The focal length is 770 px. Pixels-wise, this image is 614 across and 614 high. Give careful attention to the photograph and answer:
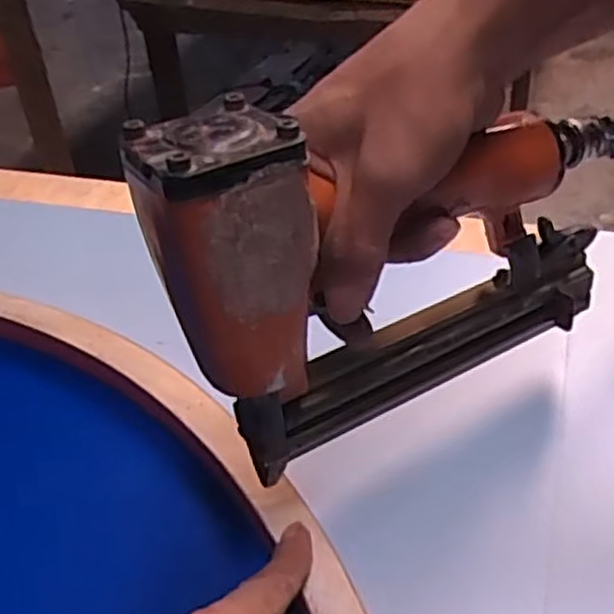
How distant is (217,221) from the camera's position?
0.265m

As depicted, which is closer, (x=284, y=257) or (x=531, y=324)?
(x=284, y=257)

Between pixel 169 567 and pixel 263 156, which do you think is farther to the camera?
pixel 169 567

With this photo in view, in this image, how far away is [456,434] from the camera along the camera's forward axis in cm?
43.9

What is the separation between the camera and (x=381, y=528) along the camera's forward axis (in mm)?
406

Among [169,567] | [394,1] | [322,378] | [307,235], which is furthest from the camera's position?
[394,1]

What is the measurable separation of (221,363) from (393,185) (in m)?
0.097

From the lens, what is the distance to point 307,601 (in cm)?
34.0

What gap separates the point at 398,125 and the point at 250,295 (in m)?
0.084

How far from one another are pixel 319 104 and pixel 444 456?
0.220m

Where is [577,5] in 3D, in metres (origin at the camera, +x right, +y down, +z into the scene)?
(0.110, -0.123, 0.312)

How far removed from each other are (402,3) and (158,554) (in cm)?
120.1

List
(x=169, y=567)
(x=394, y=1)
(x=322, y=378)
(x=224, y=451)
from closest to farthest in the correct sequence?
(x=322, y=378) < (x=224, y=451) < (x=169, y=567) < (x=394, y=1)

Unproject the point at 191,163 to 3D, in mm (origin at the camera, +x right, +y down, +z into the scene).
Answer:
(-38, -47, 255)

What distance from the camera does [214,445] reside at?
1.342 ft

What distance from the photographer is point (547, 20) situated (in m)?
0.309

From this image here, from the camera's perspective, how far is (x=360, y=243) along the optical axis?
0.300m

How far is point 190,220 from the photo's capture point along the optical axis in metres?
0.262

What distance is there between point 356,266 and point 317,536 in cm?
13.8

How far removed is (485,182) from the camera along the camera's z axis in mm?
344

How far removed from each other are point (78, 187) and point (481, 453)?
410 millimetres

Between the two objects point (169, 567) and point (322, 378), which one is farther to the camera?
point (169, 567)

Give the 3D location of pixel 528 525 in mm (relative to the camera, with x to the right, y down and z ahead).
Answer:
(119, 117, 414)
